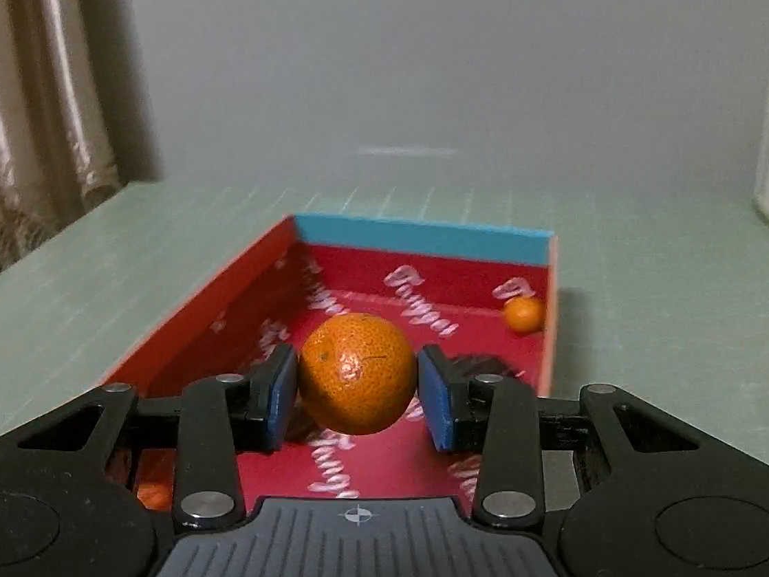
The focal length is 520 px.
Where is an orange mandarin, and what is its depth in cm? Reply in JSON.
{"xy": [357, 368], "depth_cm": 13.4}
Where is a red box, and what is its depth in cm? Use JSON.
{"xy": [195, 315], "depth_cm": 25.6}
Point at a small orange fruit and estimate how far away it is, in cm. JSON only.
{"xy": [523, 313], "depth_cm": 28.9}
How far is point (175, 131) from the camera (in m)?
0.665
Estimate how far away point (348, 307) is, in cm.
34.0
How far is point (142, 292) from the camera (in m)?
0.384
